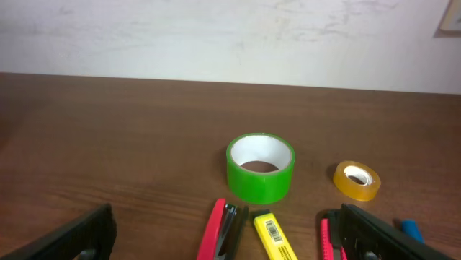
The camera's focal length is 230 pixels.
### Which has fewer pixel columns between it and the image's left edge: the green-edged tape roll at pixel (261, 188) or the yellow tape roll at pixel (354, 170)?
the green-edged tape roll

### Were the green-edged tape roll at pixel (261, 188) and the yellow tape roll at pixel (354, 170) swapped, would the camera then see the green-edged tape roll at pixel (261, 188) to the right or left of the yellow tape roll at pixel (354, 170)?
right

